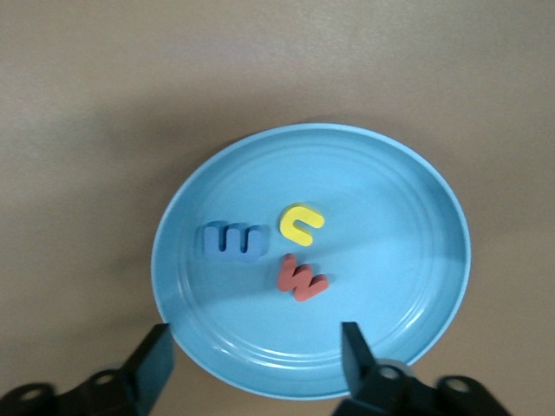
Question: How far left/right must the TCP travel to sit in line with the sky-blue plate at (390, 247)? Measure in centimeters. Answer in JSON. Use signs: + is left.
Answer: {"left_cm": -8.6}

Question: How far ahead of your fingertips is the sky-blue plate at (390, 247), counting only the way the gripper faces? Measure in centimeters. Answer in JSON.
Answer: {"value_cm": 6.3}

